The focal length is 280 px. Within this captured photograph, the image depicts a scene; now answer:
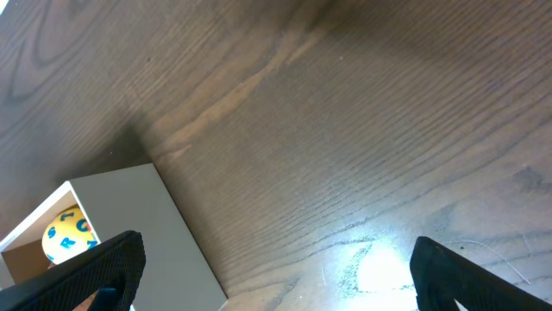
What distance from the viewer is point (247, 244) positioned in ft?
1.01

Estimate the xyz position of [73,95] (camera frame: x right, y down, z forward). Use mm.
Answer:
(-274, -81, 380)

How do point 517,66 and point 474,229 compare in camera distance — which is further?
point 474,229

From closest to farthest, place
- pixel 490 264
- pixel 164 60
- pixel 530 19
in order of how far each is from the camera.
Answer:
1. pixel 530 19
2. pixel 490 264
3. pixel 164 60

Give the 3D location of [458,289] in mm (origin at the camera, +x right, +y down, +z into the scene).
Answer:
(48, 35, 72)

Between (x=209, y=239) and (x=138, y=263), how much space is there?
24.1cm

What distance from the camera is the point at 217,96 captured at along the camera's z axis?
298mm

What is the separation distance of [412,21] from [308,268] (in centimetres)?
24.3

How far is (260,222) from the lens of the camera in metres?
0.30

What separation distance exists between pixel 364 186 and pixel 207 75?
0.644ft

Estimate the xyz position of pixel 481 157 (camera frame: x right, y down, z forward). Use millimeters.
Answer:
(164, 3, 218)

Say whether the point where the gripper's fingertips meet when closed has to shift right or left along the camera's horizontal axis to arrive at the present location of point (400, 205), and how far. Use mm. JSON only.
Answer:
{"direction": "right", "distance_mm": 112}

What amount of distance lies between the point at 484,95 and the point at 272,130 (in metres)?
0.18

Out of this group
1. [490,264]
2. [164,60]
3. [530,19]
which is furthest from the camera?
[164,60]

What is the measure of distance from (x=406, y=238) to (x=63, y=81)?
18.38 inches

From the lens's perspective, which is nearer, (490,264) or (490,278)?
(490,278)

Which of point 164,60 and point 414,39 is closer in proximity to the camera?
point 414,39

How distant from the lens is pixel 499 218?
21.9 cm

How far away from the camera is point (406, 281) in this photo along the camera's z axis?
0.820 ft

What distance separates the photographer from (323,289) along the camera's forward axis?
0.28m

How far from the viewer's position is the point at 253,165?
29.3cm

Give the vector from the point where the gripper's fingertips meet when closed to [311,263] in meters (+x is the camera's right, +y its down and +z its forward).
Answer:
(0.039, 0.076, 0.187)

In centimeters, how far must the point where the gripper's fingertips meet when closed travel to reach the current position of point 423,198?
19.1

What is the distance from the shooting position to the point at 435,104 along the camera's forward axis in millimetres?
225

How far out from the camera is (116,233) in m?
0.26

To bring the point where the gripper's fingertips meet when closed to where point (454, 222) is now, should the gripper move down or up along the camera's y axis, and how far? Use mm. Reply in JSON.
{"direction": "down", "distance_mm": 22}

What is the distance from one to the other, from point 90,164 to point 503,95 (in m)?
0.46
